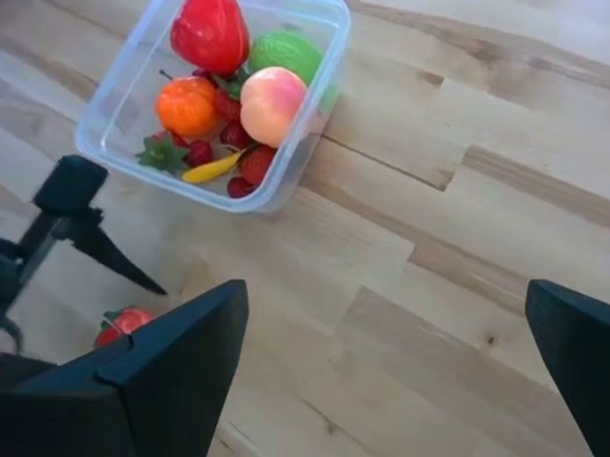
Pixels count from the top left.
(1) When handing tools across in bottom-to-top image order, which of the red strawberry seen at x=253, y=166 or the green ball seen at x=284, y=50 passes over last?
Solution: the green ball
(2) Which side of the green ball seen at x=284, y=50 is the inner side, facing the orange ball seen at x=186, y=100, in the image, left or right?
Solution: left
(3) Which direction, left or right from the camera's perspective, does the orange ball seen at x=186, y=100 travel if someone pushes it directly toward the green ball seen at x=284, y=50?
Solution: right
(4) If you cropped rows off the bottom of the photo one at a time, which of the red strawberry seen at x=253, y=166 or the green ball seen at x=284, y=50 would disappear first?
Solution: the red strawberry
